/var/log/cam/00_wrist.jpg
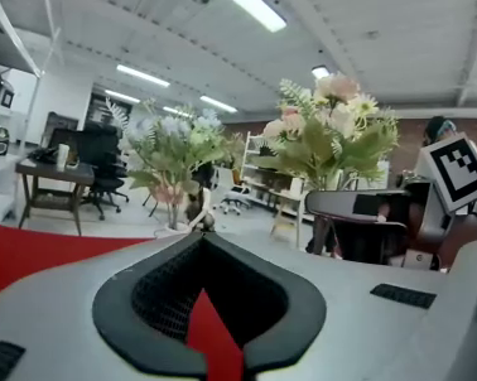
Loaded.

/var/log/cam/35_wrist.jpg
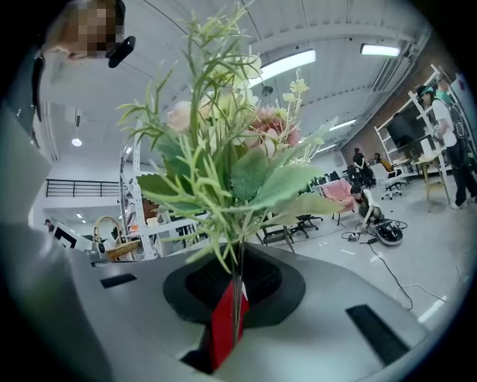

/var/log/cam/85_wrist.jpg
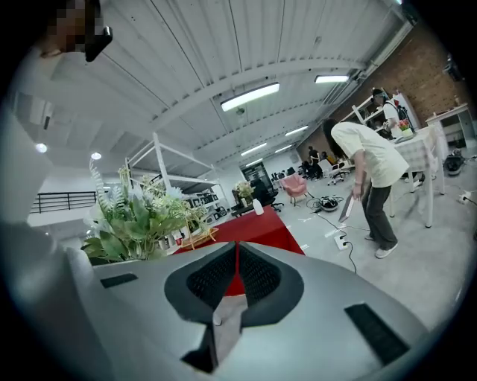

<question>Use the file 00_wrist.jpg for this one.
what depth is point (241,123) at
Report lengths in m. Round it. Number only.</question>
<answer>5.5</answer>
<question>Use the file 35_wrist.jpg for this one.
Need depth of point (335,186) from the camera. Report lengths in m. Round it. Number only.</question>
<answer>2.2</answer>
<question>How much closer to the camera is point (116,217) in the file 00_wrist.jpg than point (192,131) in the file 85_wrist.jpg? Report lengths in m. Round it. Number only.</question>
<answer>0.5</answer>
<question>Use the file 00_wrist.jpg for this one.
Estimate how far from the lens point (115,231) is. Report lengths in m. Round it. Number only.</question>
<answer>1.8</answer>
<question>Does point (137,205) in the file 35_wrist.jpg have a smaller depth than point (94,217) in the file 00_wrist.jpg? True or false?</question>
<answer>True</answer>
